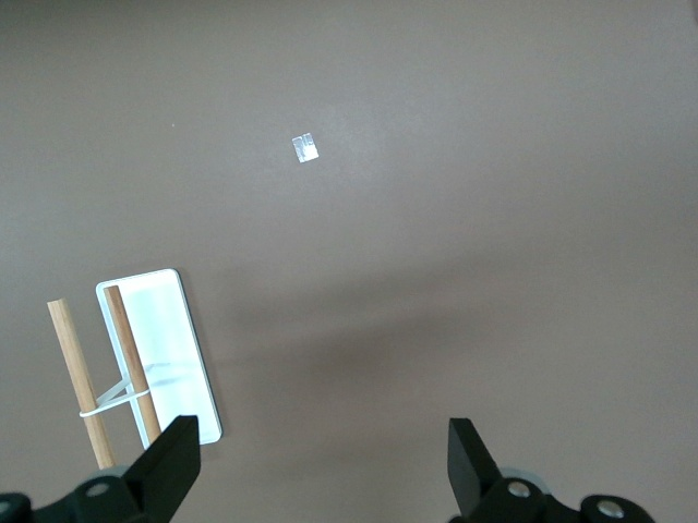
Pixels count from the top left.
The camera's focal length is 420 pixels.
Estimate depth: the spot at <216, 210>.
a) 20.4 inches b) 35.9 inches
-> a
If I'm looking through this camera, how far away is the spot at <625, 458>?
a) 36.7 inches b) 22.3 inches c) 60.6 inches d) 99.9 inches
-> b
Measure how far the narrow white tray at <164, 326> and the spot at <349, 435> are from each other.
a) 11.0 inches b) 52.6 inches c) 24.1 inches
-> a
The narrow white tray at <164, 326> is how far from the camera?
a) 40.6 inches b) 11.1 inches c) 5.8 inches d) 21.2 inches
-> d
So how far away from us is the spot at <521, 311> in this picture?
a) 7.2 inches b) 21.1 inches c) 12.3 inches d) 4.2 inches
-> b
